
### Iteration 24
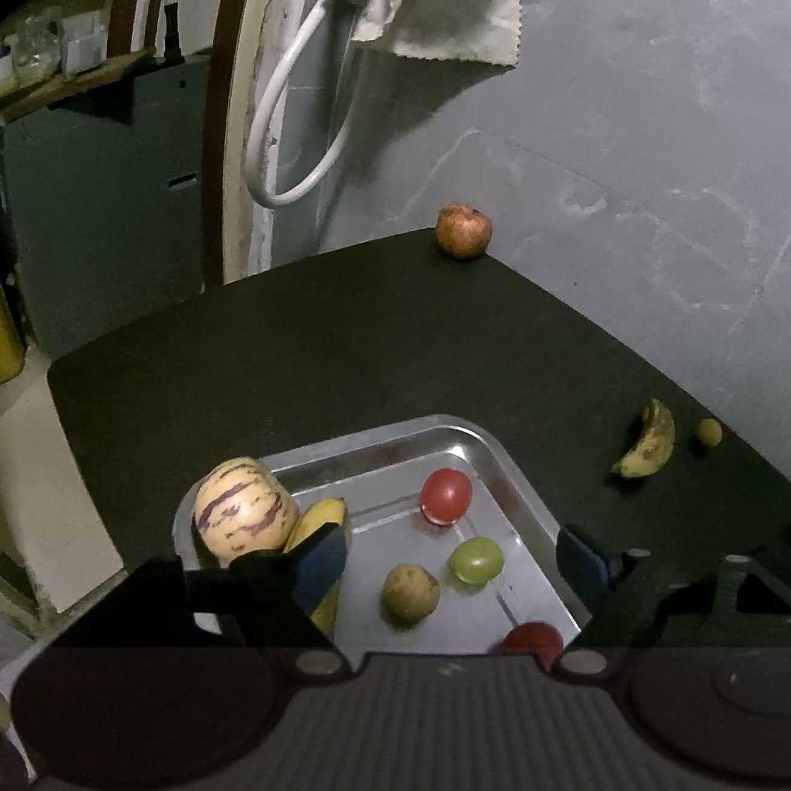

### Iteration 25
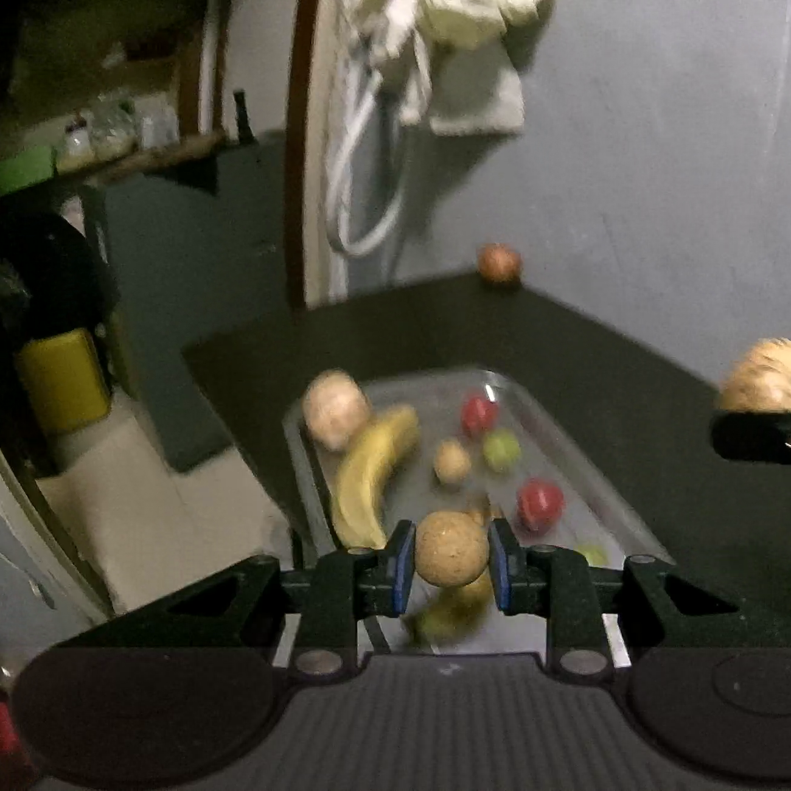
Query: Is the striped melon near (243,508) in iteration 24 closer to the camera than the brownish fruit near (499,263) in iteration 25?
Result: yes
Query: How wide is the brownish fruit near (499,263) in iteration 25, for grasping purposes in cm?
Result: 6.4
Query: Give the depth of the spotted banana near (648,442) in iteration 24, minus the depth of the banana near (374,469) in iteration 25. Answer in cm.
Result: 4.6
